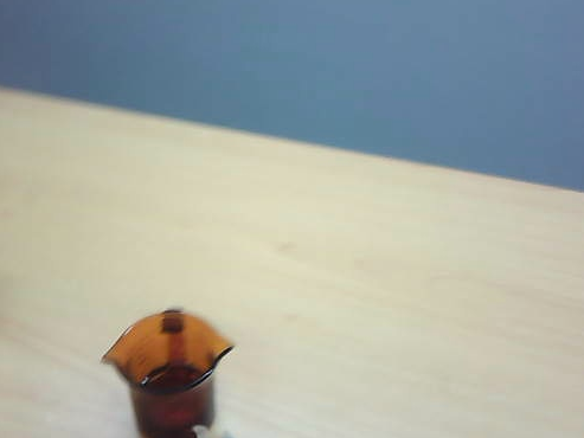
**Question:** Would the surface at (154, 122) be farther from the viewpoint than the surface at (581, 328)?
(a) Yes (b) No
**Answer:** a

**Question:** From this vantage point, how far off is the surface at (209, 359)?
(a) 0.316 metres (b) 0.448 metres
**Answer:** a

**Question:** Is the separation between the surface at (329, 11) and the camera under 0.3 metres?
(a) No (b) Yes
**Answer:** a

**Question:** How far off is the surface at (531, 339) from whoever took this picture?
(a) 0.195 metres (b) 0.410 metres
**Answer:** b

**Question:** Based on this photo, what's the distance between the surface at (538, 143) and the surface at (342, 339)?
(a) 0.316 metres (b) 0.468 metres
**Answer:** a

**Question:** Measure the straight-line distance from the surface at (154, 122) to the surface at (329, 11).
(a) 0.469 metres (b) 0.882 metres (c) 0.250 metres
**Answer:** c

**Question:** Okay, how far behind the surface at (342, 339) does the surface at (538, 143) sit?
(a) 0.168 metres (b) 0.252 metres
**Answer:** a

